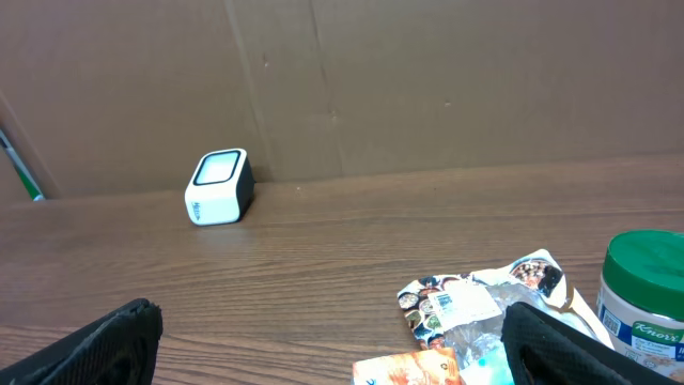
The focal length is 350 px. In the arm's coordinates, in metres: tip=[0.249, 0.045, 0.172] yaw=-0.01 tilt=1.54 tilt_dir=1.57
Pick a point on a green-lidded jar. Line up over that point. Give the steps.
Green-lidded jar: pixel (639, 306)
Going straight down, the gripper lands: below the picture
Offset right in the picture ≈ 0.175 m
Offset up in the picture ≈ 0.098 m
Picture right, in the arm's axes = (cos(yaw), sin(yaw)) = (cos(-0.01), sin(-0.01)) = (1.000, -0.010)
Picture up, in the arm's axes = (-sin(yaw), cos(yaw)) = (0.010, 1.000)
Move = offset right * picture right + offset up * picture up = 0.175 * (1.000, -0.010) + 0.098 * (0.010, 1.000) = (0.176, 0.096) m
New position = tip + move = (0.249, 0.045) + (0.176, 0.096) = (0.425, 0.141) m
Length of the move = sqrt(0.176^2 + 0.096^2) = 0.200 m
Lined up before moving (within 0.02 m)? 0.200 >= 0.02, so no
